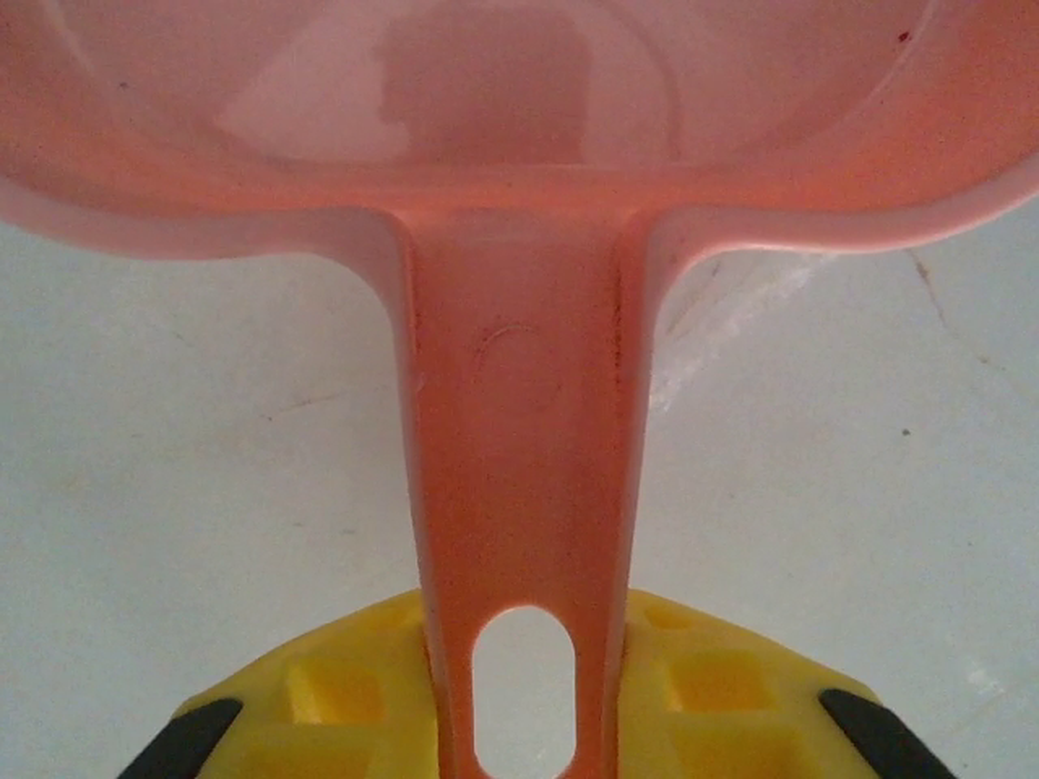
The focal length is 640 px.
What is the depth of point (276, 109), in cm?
8.9
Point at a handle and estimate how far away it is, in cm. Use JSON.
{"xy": [525, 325], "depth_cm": 6.7}
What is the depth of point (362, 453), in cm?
11.3
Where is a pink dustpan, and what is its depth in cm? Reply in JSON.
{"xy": [517, 163], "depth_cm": 9.4}
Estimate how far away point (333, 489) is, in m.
0.115
